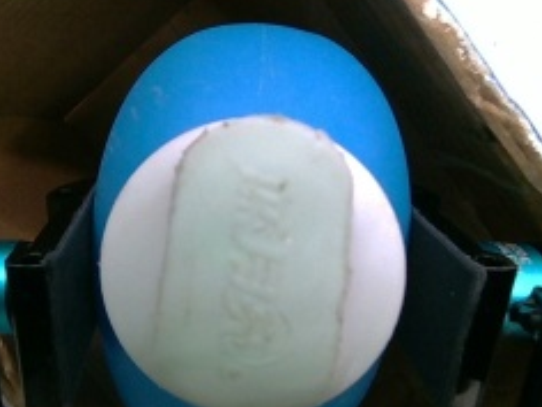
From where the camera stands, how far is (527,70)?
24.9 centimetres

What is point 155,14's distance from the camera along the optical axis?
0.676ft

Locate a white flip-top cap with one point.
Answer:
(253, 265)

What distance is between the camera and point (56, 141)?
20.2 cm

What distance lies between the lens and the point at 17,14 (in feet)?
0.362

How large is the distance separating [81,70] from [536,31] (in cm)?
20.4

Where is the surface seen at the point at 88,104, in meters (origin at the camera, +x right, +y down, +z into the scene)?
(-0.089, -0.048, 0.234)

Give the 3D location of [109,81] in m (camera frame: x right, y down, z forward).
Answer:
(-0.079, -0.059, 0.233)

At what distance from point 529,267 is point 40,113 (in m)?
0.185

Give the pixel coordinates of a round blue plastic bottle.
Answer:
(256, 77)

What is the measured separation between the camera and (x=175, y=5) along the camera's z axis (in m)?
0.215

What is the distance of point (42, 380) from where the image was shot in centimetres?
7.1

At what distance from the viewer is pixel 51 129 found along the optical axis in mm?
205

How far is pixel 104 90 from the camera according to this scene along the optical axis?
0.234 meters
